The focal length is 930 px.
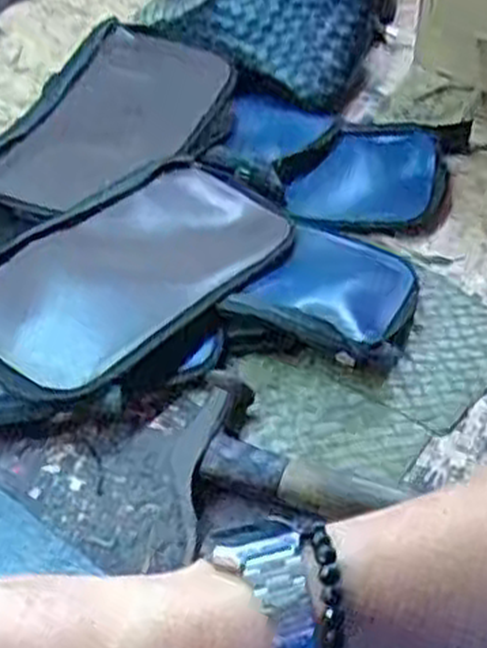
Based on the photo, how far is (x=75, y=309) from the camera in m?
0.561

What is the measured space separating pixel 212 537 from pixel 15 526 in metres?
0.098

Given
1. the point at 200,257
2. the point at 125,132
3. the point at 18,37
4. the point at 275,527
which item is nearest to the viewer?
the point at 275,527

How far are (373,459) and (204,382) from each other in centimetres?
10.9

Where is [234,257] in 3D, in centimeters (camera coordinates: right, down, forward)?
(-0.5, -4.2, 60.2)

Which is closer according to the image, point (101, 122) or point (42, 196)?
point (42, 196)

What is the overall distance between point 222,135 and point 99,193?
5.23 inches

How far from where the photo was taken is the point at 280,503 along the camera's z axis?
1.565ft

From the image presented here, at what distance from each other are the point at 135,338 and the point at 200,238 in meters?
0.097

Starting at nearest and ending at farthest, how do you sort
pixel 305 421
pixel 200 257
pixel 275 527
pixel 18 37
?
1. pixel 275 527
2. pixel 305 421
3. pixel 200 257
4. pixel 18 37

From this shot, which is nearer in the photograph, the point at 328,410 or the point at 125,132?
the point at 328,410

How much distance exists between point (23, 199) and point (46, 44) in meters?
0.286

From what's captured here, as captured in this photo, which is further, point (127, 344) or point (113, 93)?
point (113, 93)

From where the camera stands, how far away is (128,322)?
55.8 centimetres

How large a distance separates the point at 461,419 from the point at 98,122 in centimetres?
34.3

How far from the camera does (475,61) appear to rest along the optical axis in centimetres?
76.1

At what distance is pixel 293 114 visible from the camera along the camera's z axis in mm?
737

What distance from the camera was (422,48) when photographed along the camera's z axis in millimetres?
806

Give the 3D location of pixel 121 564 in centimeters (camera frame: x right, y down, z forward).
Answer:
(-6.2, 12.2, 46.7)

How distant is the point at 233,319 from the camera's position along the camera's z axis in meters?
0.563

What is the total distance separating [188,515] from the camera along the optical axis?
48.1 cm

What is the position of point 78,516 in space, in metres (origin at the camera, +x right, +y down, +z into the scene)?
(-0.088, 0.102, 0.491)

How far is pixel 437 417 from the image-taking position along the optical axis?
0.533 metres
